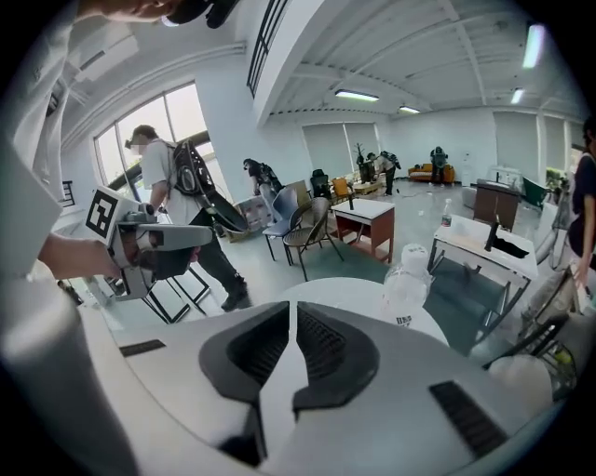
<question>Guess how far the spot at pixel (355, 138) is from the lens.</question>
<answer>Approximately 4.16m.</answer>
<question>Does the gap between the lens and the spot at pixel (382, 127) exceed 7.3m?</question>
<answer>no</answer>
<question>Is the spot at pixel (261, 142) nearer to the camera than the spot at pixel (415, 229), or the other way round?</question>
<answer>Going with the spot at pixel (415, 229).</answer>
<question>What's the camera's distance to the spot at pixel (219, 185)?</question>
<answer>Approximately 3.29m.</answer>
